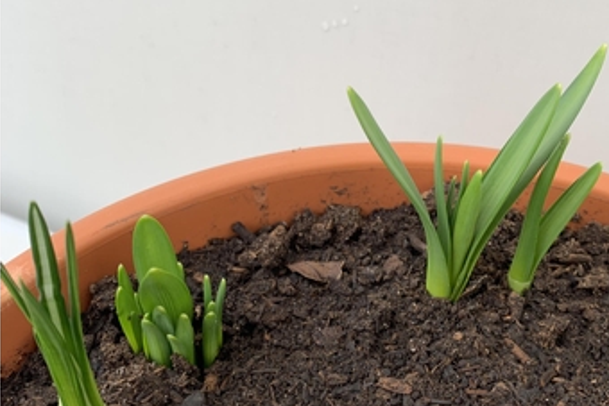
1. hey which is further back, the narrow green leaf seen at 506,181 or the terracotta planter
The terracotta planter.
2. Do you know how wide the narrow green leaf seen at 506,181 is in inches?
0.5in.
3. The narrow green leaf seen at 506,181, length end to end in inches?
3.6in.
